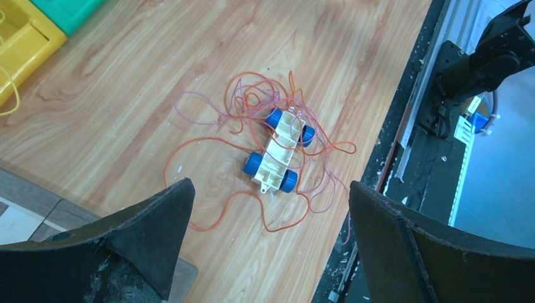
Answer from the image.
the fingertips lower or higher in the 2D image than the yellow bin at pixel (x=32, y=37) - lower
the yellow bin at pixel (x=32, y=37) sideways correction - left: 8.9 inches
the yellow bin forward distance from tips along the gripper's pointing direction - 6.5 inches
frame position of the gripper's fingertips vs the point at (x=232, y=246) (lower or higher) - higher
